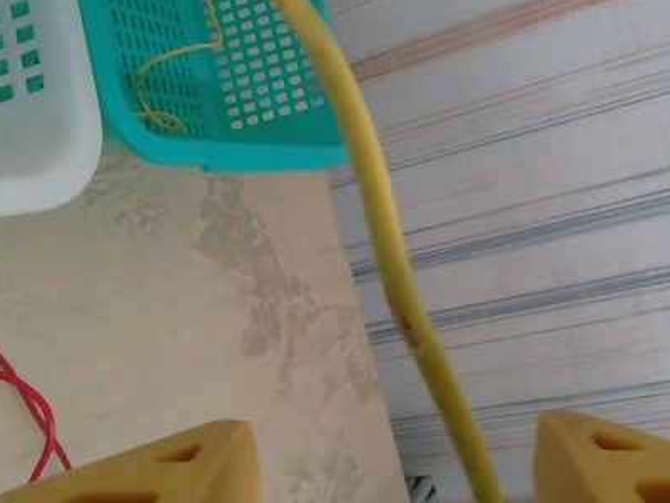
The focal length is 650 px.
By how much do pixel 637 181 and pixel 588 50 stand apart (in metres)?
0.14

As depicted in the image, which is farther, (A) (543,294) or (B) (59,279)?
(A) (543,294)

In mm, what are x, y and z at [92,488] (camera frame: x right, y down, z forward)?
(-27, 26, 76)

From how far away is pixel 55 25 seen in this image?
0.858 ft

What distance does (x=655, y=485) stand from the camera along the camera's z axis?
0.07 m

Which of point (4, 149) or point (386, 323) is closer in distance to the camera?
point (4, 149)

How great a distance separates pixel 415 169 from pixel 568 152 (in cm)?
16.9

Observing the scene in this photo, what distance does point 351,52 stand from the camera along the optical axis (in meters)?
0.74

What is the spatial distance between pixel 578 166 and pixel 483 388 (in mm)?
268

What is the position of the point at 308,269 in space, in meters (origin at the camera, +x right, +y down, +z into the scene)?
(-0.024, 0.016, 0.620)

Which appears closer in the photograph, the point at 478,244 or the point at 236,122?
the point at 236,122

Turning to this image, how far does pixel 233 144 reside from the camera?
35.2 centimetres

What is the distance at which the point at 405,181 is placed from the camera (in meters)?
0.73

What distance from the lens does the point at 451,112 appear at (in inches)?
27.66

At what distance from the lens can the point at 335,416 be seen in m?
0.60

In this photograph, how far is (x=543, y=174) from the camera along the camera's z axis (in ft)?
2.21

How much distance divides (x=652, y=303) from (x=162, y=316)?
0.48 meters

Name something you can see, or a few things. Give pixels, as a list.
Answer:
- yellow cable (360,151)
